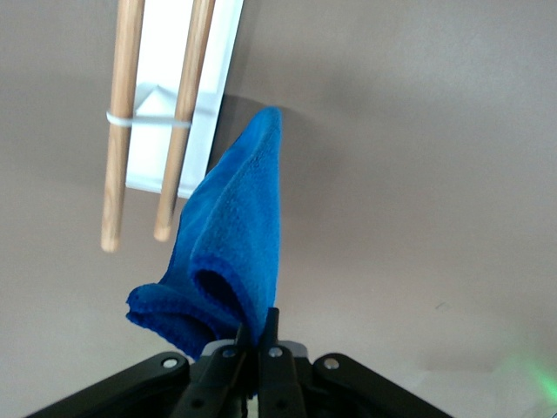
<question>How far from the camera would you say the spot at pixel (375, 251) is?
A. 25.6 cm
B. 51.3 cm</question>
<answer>B</answer>
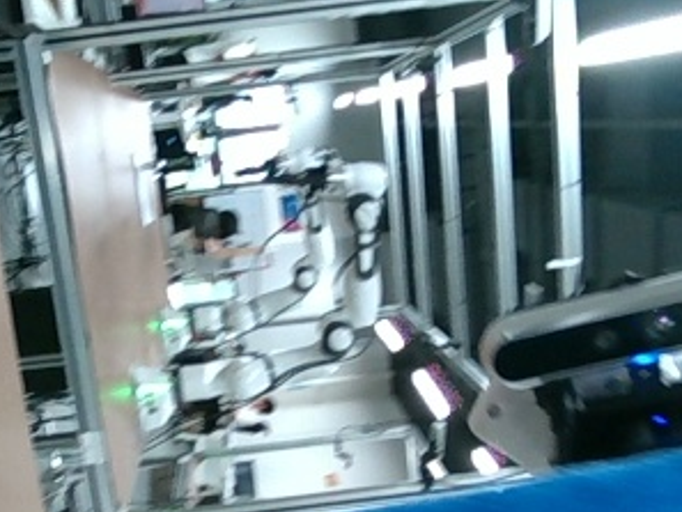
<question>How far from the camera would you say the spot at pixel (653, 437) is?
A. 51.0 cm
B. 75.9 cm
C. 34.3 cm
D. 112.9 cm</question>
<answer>C</answer>
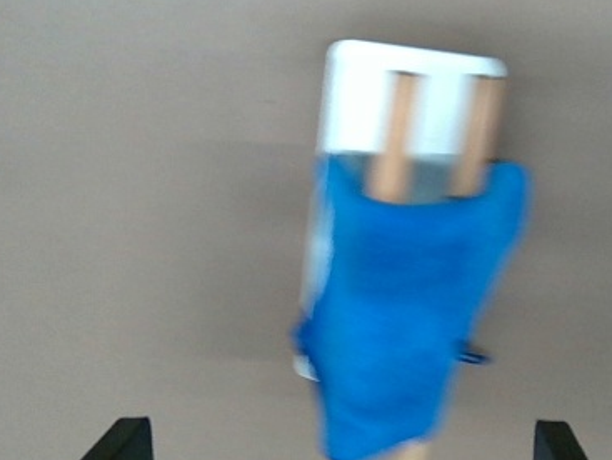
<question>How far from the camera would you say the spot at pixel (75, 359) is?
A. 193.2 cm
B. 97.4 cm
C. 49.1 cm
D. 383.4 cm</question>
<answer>C</answer>
